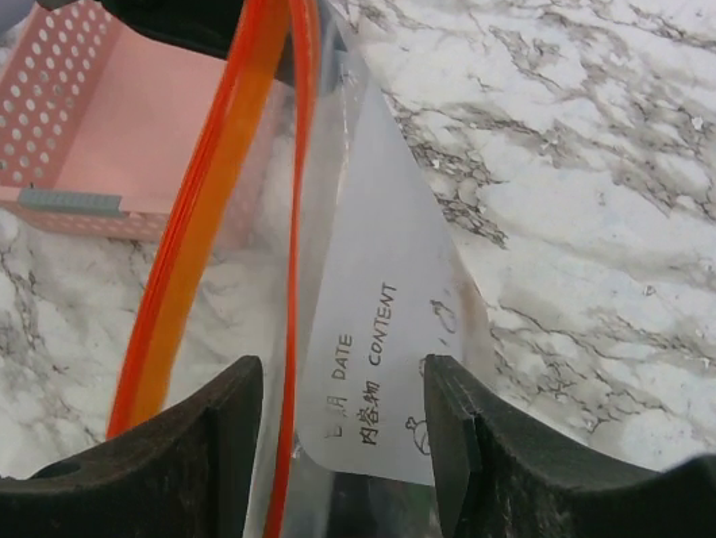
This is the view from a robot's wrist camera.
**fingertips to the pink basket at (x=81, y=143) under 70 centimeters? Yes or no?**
yes

